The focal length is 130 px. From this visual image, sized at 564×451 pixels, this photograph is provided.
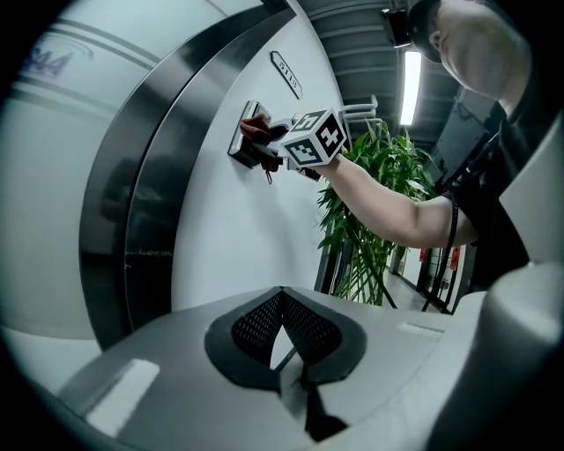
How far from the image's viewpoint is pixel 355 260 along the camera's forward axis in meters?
0.644

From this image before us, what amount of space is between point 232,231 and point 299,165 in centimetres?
23.3

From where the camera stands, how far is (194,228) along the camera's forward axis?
25.6 centimetres

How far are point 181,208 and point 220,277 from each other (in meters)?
0.205

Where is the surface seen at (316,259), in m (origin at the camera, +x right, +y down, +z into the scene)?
(0.256, 0.261, 0.938)

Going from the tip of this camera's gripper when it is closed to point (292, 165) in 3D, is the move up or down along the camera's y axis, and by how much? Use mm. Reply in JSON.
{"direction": "up", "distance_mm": 173}

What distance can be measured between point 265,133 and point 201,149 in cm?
14.5

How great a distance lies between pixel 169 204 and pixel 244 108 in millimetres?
337

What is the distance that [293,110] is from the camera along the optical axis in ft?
1.661

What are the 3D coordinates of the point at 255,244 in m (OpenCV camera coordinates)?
(-0.084, 0.065, 0.412)

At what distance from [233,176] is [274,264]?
0.351 m

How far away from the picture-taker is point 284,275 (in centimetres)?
57.7

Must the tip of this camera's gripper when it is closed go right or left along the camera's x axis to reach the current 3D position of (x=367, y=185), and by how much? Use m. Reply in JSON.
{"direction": "right", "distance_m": 0.162}

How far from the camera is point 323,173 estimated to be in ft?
0.869

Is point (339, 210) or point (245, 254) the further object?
point (339, 210)

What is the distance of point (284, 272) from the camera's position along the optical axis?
575mm

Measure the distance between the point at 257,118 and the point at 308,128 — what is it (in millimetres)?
148

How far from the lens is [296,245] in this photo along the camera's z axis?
0.642m

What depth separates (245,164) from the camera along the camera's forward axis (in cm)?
33.9

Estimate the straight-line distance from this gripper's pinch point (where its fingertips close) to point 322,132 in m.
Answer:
0.202

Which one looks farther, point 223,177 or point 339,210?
point 339,210

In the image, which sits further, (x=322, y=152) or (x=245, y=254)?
(x=245, y=254)

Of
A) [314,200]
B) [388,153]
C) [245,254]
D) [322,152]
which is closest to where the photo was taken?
[322,152]

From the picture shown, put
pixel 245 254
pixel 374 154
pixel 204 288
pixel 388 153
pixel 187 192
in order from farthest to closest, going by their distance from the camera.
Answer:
1. pixel 374 154
2. pixel 388 153
3. pixel 245 254
4. pixel 204 288
5. pixel 187 192

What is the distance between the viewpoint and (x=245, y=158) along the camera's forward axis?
0.314 meters

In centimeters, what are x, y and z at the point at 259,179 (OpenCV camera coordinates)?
(-7.0, -14.0, 40.1)

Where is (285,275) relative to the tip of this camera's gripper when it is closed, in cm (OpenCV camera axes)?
(1.1, 18.4, 47.9)
